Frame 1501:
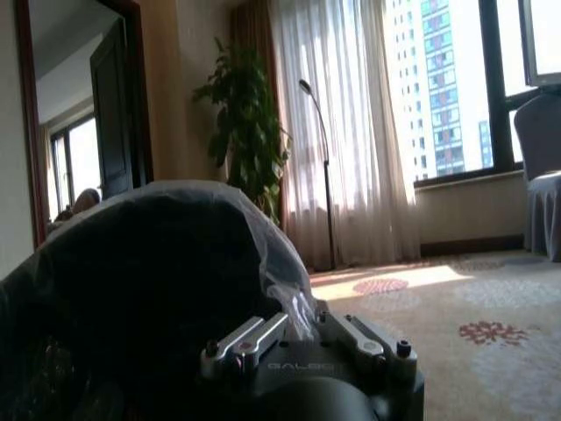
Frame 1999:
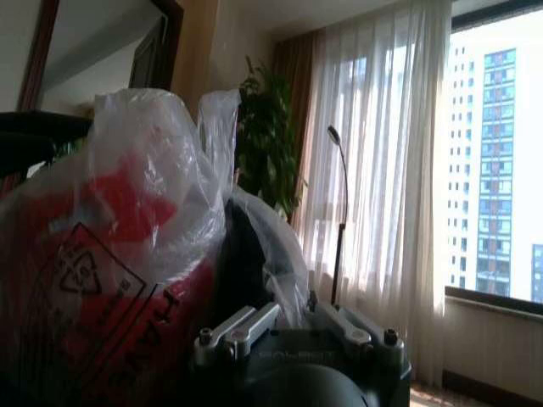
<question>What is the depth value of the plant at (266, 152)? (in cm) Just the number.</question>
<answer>208</answer>
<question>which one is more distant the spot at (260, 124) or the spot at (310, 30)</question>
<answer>spot at (310, 30)</answer>
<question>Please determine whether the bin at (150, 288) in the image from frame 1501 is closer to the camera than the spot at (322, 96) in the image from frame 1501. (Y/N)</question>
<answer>Y</answer>
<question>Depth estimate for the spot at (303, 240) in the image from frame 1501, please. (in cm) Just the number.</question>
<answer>307</answer>
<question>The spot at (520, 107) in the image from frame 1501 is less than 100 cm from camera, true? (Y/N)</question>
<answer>N</answer>
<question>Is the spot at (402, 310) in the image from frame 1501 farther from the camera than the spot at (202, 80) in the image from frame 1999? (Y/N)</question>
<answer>N</answer>
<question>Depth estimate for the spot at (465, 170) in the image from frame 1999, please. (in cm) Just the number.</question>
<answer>217</answer>
